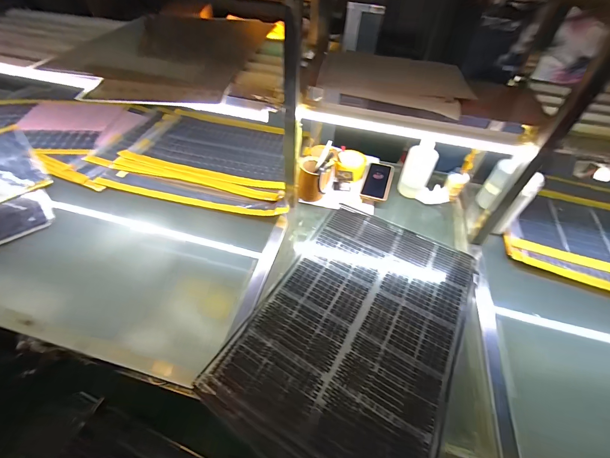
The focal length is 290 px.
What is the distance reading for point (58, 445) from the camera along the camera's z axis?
3.036 ft

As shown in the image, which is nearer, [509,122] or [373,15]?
[509,122]

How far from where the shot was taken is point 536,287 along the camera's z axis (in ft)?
3.089

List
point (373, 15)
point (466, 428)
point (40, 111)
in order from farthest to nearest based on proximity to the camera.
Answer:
point (373, 15)
point (40, 111)
point (466, 428)

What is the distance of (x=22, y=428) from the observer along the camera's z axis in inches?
35.86

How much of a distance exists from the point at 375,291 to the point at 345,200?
0.989 feet

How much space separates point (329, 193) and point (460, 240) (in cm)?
38.0

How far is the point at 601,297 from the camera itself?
0.817 meters

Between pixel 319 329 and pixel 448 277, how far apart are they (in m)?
0.344

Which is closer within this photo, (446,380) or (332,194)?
(446,380)

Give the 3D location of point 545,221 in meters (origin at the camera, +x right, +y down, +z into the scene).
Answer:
(0.734, -0.023, 0.886)

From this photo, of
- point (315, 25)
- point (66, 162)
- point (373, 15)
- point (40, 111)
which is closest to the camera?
point (315, 25)

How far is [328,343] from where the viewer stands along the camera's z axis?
573 millimetres

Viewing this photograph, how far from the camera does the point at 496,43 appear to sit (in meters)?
1.107

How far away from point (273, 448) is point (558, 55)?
4.198 ft

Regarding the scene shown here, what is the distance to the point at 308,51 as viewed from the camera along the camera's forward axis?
0.779 meters

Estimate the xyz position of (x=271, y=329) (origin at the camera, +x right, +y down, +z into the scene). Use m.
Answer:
(-0.068, 0.203, 0.589)

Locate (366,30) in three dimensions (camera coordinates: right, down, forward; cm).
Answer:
(31.6, -102.4, 149.8)

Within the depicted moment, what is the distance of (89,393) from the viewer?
3.251 feet

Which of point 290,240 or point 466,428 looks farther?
point 290,240

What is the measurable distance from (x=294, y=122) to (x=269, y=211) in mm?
253

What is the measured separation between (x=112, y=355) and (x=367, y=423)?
49.6 centimetres

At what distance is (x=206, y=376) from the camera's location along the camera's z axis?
52.4cm
